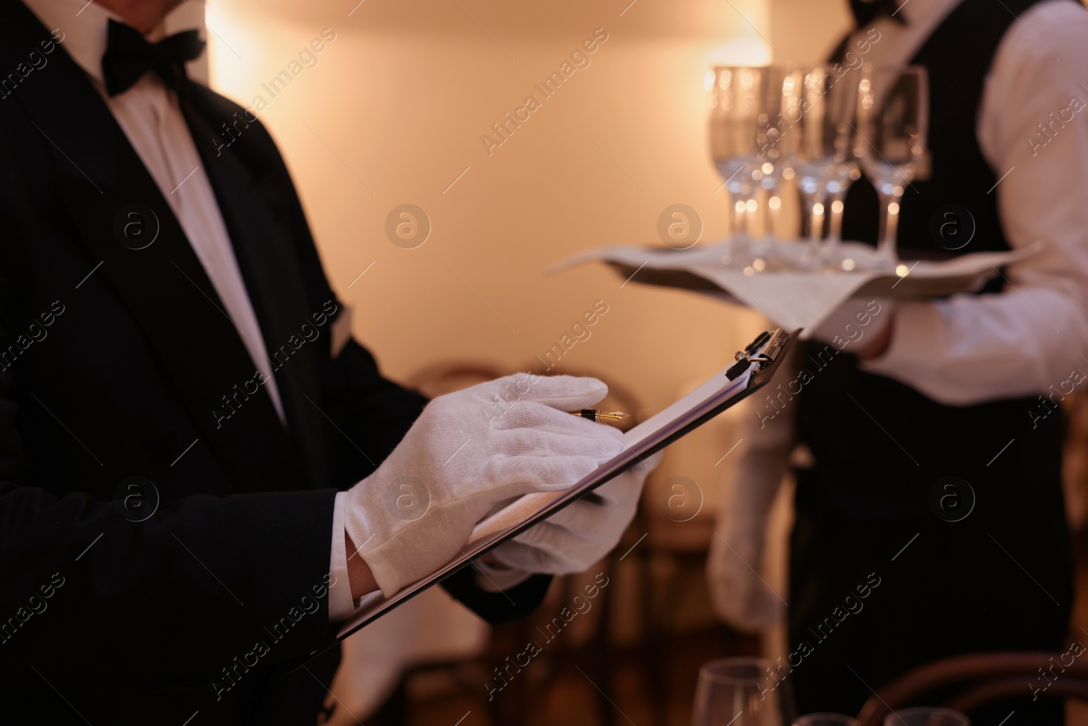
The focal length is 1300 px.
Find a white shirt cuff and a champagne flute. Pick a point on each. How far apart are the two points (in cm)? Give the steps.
White shirt cuff: pixel (340, 568), depth ≈ 80.3 cm
Champagne flute: pixel (891, 139), depth ≈ 127.1 cm
Difference across the image ≈ 57.9 cm
Depth difference = 127.1 − 80.3 = 46.8 cm
Straight-line distance = √(difference across the image² + depth difference²) = √(57.9² + 46.8²) = 74.4 cm
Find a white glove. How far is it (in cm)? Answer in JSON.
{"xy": [473, 469], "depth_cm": 77.2}
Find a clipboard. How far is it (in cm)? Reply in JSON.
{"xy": [638, 448], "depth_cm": 70.8}
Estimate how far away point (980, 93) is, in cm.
140.4
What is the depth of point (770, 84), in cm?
125.6
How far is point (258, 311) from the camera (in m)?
1.020
